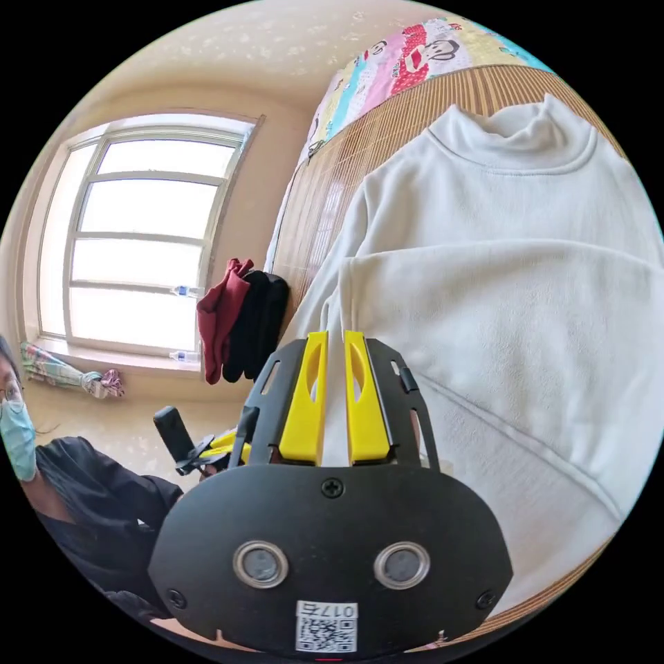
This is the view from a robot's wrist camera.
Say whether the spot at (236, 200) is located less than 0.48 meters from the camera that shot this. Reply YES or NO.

NO

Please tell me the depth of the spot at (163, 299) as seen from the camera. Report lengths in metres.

1.157 meters

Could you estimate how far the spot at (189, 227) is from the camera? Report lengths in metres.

1.067 meters

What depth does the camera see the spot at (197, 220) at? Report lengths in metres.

1.080 meters

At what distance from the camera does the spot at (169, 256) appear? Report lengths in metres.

1.077 meters

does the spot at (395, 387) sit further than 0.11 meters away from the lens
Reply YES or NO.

NO

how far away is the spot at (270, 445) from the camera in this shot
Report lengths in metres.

0.061 meters

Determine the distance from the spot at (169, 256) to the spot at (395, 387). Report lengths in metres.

1.696 meters

